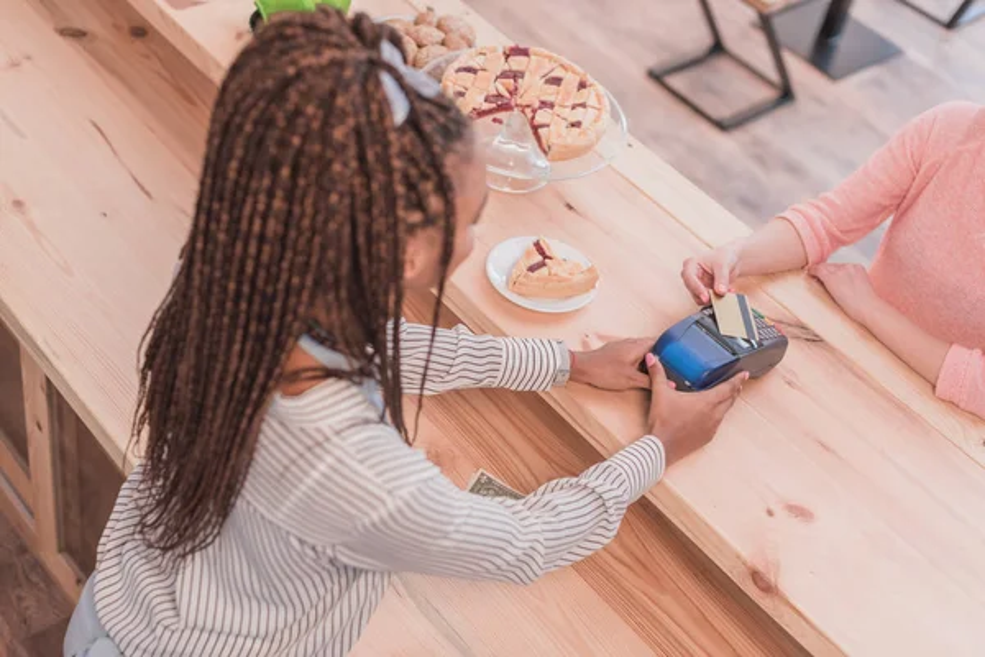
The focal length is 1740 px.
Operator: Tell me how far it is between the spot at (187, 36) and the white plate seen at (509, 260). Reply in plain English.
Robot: The direct distance between the spot at (187, 36) and the white plate seen at (509, 260) works out to 0.69 meters.
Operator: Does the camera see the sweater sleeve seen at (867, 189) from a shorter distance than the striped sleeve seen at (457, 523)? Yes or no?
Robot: No.
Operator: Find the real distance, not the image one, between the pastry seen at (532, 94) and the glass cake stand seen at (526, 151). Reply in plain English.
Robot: Measured point to point, the pastry seen at (532, 94) and the glass cake stand seen at (526, 151) are 0.11 meters apart.
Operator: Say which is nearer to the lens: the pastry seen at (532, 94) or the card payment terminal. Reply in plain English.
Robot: Out of the pastry seen at (532, 94) and the card payment terminal, closest to the camera is the card payment terminal.
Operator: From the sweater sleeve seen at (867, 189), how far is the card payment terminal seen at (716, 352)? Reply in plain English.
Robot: Taking depth into account, the sweater sleeve seen at (867, 189) and the card payment terminal seen at (716, 352) are 0.48 meters apart.
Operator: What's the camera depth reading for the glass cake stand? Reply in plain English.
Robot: The glass cake stand has a depth from the camera of 2.58 meters.
